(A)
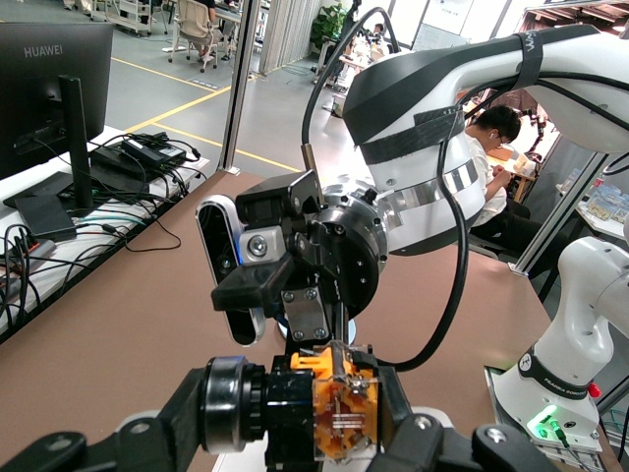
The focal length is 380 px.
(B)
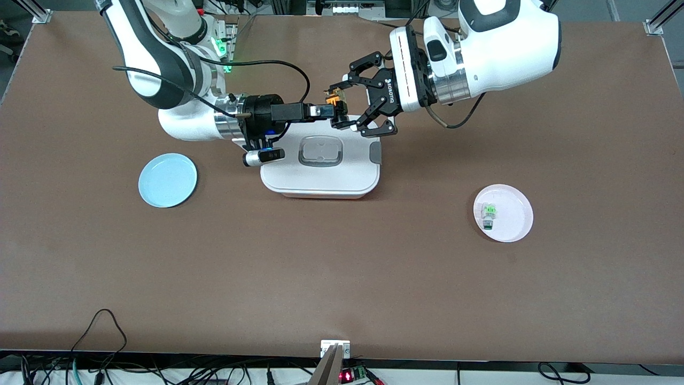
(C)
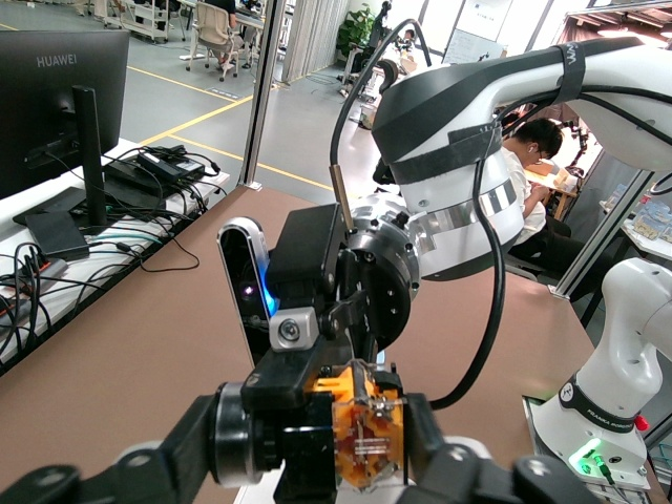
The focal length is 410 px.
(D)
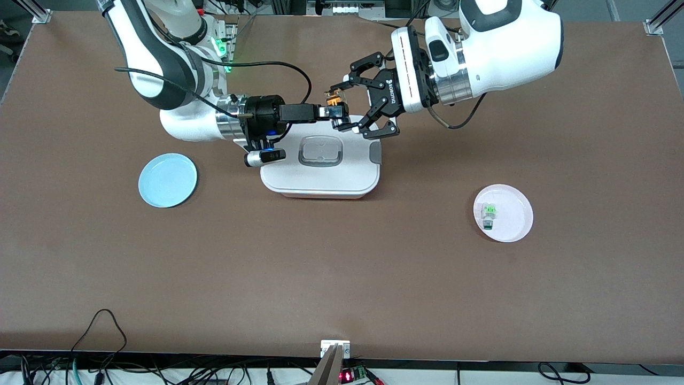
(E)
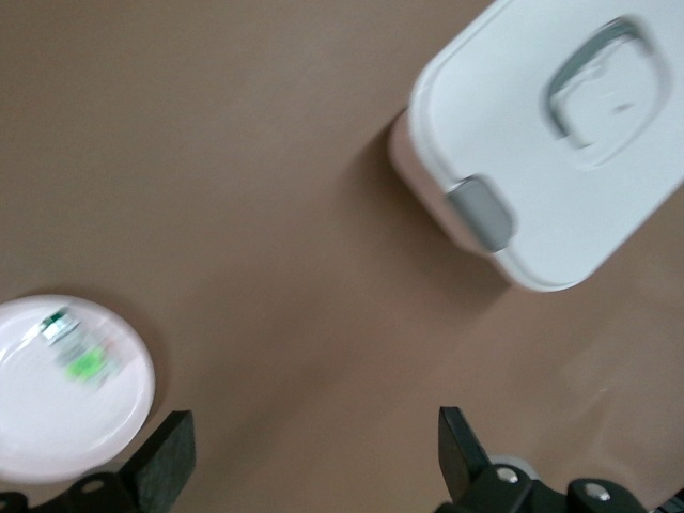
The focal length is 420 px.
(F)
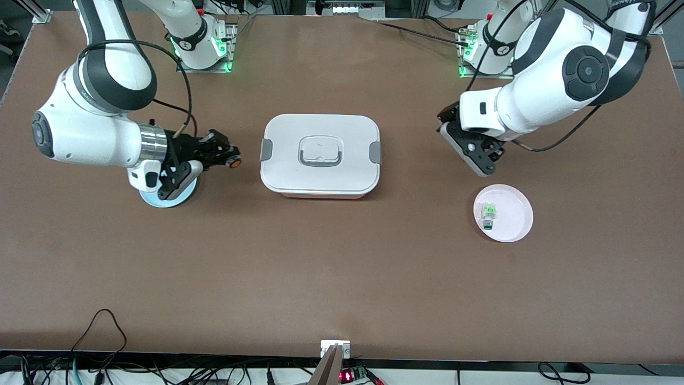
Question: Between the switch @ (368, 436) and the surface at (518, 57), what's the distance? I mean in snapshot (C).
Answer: around 0.326 m

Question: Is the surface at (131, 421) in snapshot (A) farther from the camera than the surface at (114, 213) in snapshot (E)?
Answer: no

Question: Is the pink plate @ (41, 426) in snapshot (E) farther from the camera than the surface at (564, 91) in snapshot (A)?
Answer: yes

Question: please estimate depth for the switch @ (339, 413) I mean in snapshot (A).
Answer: around 0.135 m

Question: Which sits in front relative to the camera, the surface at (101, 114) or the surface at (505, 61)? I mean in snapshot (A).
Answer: the surface at (505, 61)

